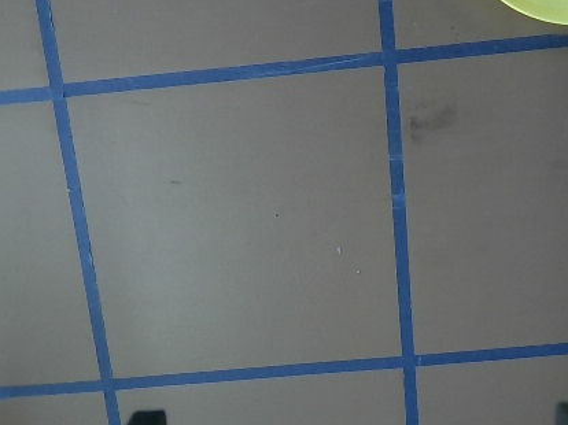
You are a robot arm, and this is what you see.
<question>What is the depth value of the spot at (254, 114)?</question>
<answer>That's 0.469 m.</answer>
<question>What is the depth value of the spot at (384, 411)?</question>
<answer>That's 0.526 m.</answer>
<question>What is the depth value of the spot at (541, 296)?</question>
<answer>That's 0.492 m.</answer>
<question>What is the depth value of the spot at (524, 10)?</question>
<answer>That's 0.422 m.</answer>
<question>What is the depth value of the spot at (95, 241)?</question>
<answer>That's 0.503 m.</answer>
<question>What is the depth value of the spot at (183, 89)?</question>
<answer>That's 0.467 m.</answer>
